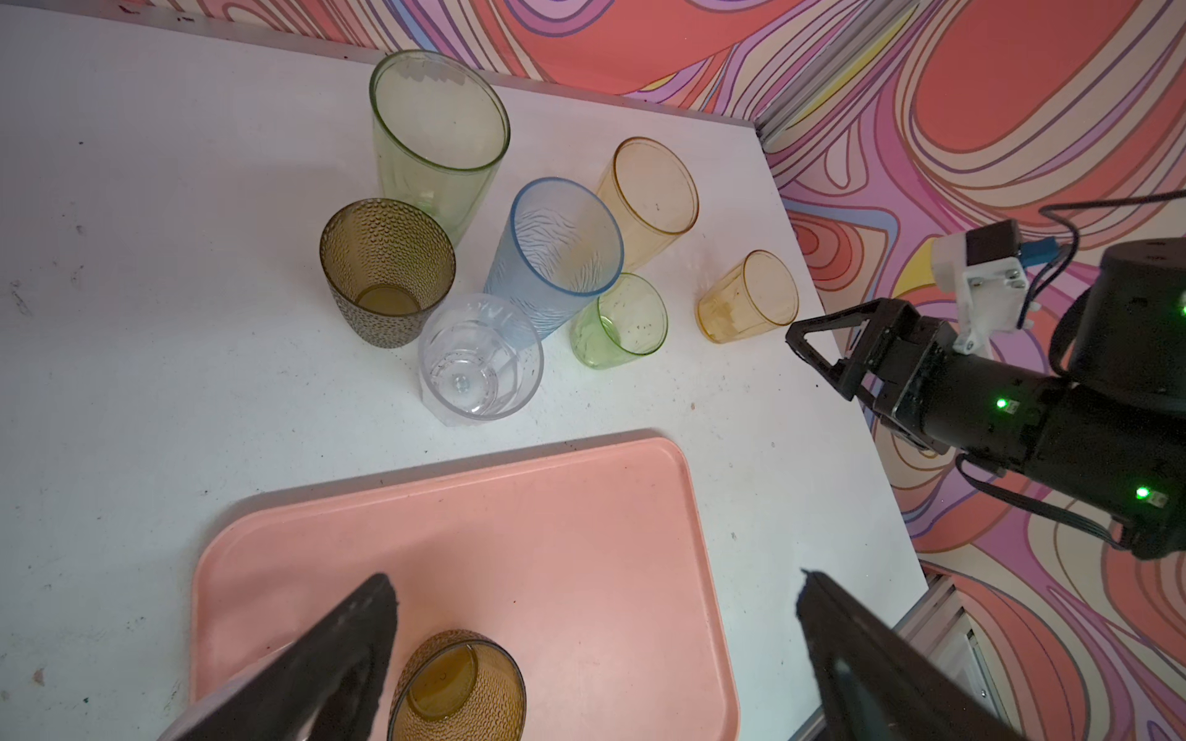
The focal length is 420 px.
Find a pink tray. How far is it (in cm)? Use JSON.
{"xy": [550, 554], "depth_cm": 35.0}
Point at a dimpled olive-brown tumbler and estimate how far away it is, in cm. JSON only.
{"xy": [459, 690], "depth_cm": 29.2}
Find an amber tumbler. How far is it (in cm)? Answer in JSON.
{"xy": [389, 263], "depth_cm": 31.7}
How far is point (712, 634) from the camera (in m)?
0.40
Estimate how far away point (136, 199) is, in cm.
28.8
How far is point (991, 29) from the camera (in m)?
0.49
